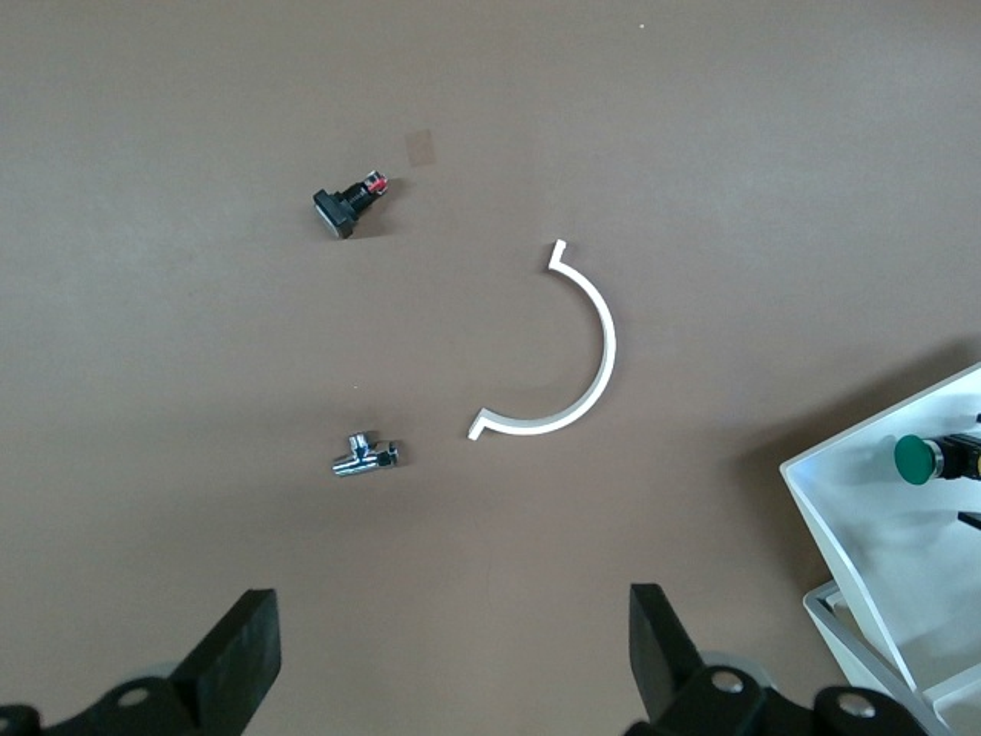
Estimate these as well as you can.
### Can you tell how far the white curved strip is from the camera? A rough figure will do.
Depth: 542 mm.

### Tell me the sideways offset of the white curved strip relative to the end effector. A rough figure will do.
My estimate is 3 mm right.

